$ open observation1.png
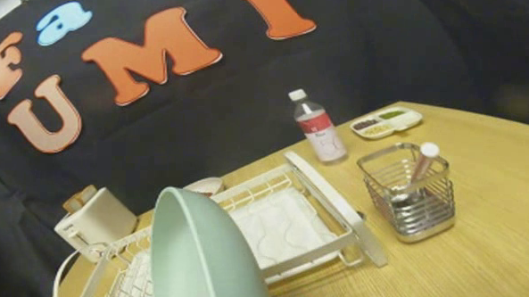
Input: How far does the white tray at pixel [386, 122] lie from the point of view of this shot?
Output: 61.7 centimeters.
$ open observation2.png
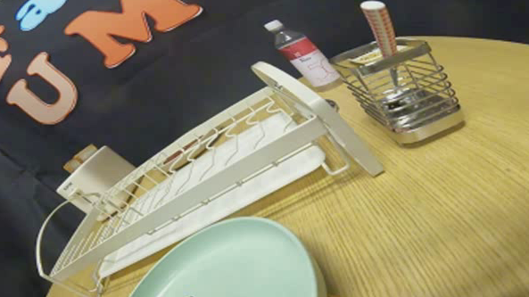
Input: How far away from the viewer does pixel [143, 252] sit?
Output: 33.4 centimeters.
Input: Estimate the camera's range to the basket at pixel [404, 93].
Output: 23.5 centimeters.
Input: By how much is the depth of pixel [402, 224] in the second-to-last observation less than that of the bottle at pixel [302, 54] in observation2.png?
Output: 21.0 centimeters.
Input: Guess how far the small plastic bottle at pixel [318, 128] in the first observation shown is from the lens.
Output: 53.9 centimeters.
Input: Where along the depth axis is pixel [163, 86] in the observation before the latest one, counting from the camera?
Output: 76.5 centimeters.
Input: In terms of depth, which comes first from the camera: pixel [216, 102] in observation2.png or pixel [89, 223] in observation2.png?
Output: Pixel [89, 223] in observation2.png.
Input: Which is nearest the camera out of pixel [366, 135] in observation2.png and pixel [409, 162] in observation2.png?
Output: Pixel [409, 162] in observation2.png.
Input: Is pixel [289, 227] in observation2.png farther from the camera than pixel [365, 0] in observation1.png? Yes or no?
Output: No.
